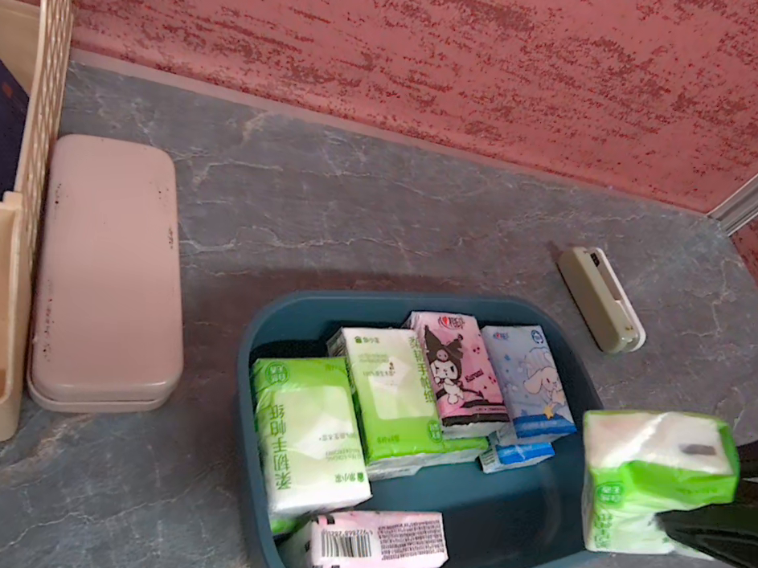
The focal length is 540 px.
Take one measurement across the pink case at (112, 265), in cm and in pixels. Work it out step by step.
Actual size ≈ 16.3 cm
Endpoints: (102, 411), (121, 140)
Apparent size = √((121 - 102)² + (411 - 140)²) = 272 px
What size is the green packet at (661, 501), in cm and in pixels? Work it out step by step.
Actual size ≈ 5.8 cm
Endpoints: (661, 412), (661, 553)
Apparent size = 553 - 412 = 141 px
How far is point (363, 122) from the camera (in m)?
0.557
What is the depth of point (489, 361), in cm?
36.3
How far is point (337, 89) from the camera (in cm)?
52.0
